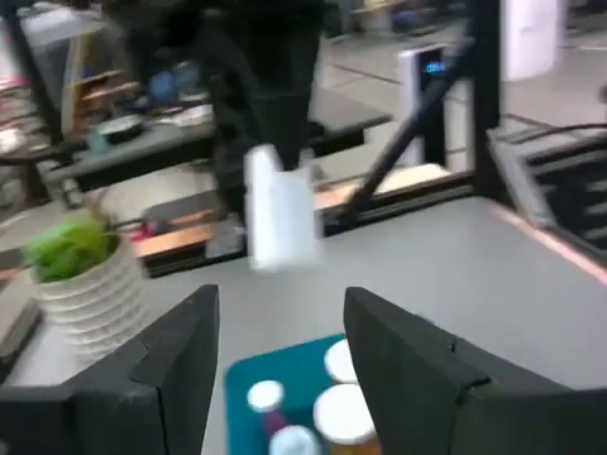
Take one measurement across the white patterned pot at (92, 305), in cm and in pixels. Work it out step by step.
True size ≈ 11.9 cm
Edge pixels: (53, 328), (143, 281)
Apparent size = √((143 - 53)² + (328 - 281)²) = 102 px
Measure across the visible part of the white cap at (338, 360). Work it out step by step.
True size ≈ 3.3 cm
Edge pixels: (334, 344), (344, 382)
Apparent size = √((344 - 334)² + (382 - 344)²) = 39 px
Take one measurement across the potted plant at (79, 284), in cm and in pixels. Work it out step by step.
True size ≈ 12.3 cm
Edge pixels: (39, 305), (135, 256)
Apparent size = √((135 - 39)² + (305 - 256)²) = 108 px
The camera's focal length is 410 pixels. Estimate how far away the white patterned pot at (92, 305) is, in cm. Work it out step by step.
Depth = focal length × true size / apparent size = 410 × 11.9 / 102 = 47.8 cm
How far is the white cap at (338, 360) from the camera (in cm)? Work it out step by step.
Depth = focal length × true size / apparent size = 410 × 3.3 / 39 = 34.7 cm
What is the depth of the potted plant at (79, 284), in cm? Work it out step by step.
Depth = focal length × true size / apparent size = 410 × 12.3 / 108 = 46.7 cm
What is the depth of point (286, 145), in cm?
19.3
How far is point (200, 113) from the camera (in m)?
0.98
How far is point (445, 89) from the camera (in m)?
0.57
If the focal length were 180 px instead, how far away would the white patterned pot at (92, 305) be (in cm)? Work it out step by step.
Depth = focal length × true size / apparent size = 180 × 11.9 / 102 = 21.0 cm
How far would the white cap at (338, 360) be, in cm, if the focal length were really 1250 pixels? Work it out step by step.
Depth = focal length × true size / apparent size = 1250 × 3.3 / 39 = 105.8 cm
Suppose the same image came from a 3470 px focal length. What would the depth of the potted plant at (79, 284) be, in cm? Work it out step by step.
Depth = focal length × true size / apparent size = 3470 × 12.3 / 108 = 395.2 cm
